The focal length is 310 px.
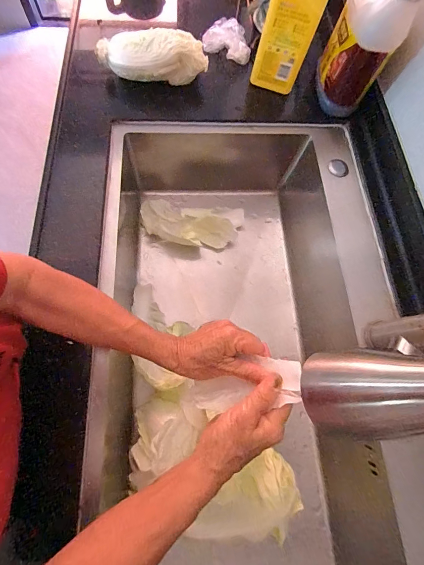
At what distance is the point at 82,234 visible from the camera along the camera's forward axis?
45.8 centimetres

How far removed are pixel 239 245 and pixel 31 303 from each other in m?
0.475

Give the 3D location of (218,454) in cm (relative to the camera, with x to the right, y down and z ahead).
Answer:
(0.3, 16.3, 33.5)

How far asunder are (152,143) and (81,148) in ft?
0.467

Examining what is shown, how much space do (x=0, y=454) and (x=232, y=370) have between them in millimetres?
233

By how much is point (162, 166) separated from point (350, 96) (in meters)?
0.404

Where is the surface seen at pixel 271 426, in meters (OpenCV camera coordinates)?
(0.057, 0.139, 0.346)

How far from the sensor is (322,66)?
1.790 feet

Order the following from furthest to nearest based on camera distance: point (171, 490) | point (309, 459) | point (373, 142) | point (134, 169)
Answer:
1. point (134, 169)
2. point (309, 459)
3. point (373, 142)
4. point (171, 490)

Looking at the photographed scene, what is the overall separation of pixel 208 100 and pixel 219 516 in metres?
0.735

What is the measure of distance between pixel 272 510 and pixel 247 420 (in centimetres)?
26.0

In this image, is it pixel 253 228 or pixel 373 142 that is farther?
pixel 253 228

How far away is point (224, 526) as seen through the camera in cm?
51.2

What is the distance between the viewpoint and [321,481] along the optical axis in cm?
60.5

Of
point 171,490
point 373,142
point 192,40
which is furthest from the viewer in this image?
point 373,142

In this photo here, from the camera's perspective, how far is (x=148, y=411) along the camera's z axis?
573mm

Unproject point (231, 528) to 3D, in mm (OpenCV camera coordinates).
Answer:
(23, 348, 513)

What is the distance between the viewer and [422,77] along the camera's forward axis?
1.604ft

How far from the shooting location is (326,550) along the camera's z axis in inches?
22.75

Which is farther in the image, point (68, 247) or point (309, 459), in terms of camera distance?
point (309, 459)

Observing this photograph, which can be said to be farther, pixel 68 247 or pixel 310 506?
pixel 310 506

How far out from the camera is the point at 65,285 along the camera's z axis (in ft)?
1.070

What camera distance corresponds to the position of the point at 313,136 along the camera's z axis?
1.872 feet
